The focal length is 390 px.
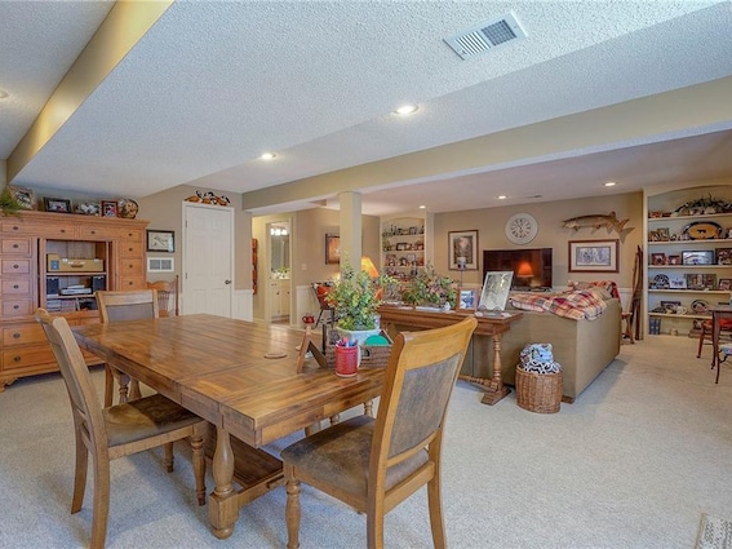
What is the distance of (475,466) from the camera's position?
7.48 ft

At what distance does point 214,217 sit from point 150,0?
14.8 feet

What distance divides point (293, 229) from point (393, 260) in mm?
3100

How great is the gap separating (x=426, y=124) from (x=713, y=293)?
5.65 metres

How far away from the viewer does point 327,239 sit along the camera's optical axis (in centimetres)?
775

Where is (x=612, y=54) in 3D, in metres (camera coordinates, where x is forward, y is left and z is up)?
(2.23, -1.37, 1.23)

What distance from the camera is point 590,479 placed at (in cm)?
216

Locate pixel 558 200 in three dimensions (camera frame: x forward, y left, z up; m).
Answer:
(7.23, -3.49, 1.34)

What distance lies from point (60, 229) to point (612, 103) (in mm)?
5065

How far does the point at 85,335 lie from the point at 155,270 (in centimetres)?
300

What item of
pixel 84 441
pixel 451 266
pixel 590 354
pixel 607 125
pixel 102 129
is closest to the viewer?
pixel 84 441

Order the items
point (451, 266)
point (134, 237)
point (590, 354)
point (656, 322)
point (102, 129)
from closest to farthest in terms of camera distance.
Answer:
point (102, 129)
point (590, 354)
point (134, 237)
point (656, 322)
point (451, 266)

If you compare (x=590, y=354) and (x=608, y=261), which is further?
(x=608, y=261)

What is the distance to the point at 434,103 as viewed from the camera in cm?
279

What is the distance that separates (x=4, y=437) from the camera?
8.26 ft

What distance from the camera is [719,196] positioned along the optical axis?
6.00 metres

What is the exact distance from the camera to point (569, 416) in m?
3.05

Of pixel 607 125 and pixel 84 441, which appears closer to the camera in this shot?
pixel 84 441

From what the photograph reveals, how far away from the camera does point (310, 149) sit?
385 centimetres

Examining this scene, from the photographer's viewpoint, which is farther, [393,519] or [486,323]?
[486,323]

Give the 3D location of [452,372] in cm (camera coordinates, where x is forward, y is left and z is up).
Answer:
(142, -31, -36)

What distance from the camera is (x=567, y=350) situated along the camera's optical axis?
3.35 m

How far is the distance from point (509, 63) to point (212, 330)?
2.29m
